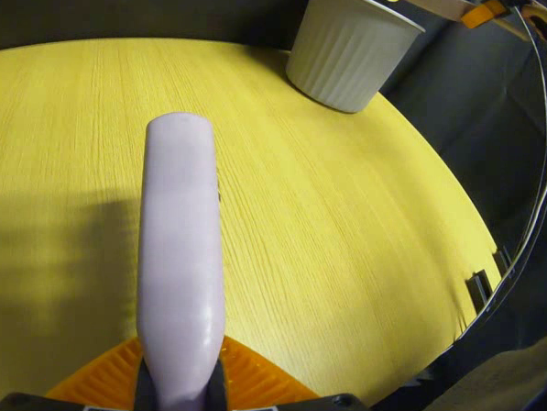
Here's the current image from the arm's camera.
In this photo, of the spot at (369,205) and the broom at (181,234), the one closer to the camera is the broom at (181,234).
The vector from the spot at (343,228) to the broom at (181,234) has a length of 10.0 in.
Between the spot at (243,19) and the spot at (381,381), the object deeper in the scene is the spot at (243,19).
